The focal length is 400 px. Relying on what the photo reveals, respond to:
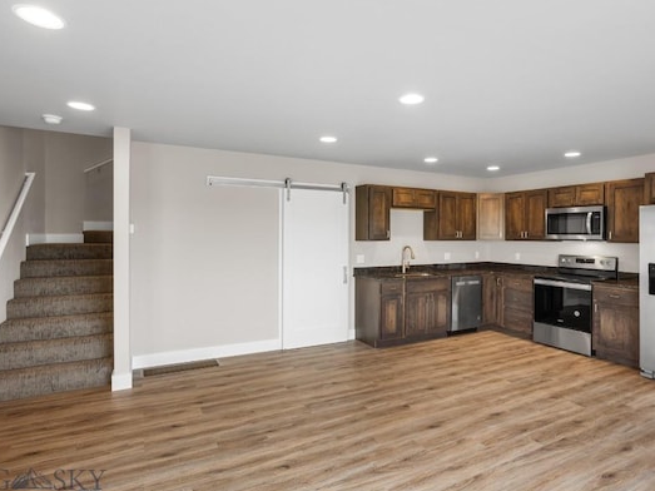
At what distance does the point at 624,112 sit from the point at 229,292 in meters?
4.38

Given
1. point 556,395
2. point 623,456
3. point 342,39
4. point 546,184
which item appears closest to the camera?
point 342,39

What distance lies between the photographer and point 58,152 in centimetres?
624

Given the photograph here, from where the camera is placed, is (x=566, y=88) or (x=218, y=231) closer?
(x=566, y=88)

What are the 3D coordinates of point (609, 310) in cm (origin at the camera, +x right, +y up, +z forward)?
(330, -76, 452)

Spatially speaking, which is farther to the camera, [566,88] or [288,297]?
[288,297]

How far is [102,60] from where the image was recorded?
2448 millimetres

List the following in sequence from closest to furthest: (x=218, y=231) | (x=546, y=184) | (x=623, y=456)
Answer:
(x=623, y=456) < (x=218, y=231) < (x=546, y=184)

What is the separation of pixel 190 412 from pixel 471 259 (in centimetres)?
511

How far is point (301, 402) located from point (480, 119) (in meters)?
2.94

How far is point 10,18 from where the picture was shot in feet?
6.53

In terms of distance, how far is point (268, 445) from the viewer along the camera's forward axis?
2.89m

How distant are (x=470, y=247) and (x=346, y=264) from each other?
2499 mm

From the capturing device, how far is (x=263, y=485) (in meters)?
2.42

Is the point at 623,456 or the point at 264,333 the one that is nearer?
the point at 623,456

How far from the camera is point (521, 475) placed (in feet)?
7.93

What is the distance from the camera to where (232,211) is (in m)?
5.01

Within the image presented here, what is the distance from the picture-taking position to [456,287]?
19.1 feet

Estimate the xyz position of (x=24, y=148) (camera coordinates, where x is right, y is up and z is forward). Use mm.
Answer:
(-3708, 1193, 5232)

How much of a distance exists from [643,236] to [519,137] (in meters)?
1.72

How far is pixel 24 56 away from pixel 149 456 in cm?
257

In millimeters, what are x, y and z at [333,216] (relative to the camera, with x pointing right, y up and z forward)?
(96, 408, 5605)

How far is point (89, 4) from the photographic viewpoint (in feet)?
6.06
